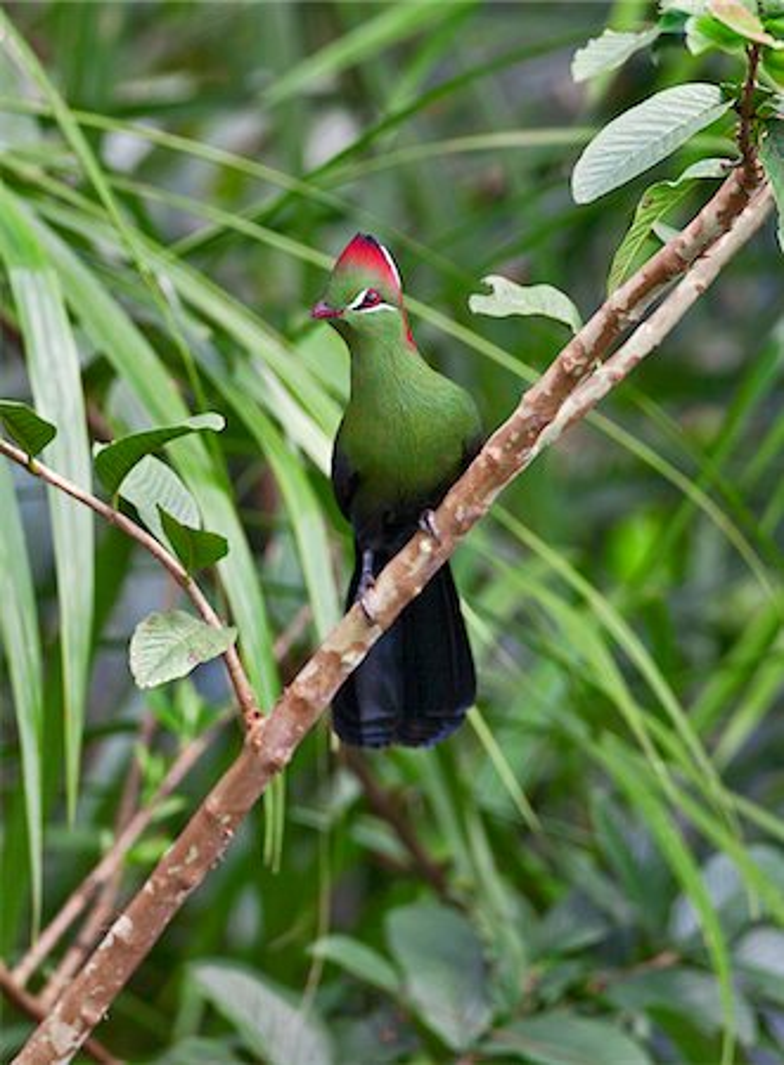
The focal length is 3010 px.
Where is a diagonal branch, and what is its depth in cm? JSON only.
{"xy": [394, 595], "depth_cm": 187.1}
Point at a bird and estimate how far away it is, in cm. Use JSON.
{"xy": [396, 502], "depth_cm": 207.5}
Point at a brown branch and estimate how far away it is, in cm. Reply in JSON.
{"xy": [110, 883], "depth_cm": 264.6}
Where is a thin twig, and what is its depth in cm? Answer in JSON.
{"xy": [112, 857], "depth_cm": 250.6}
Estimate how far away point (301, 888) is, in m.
3.153
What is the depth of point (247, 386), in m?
2.488
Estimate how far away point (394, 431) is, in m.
2.007
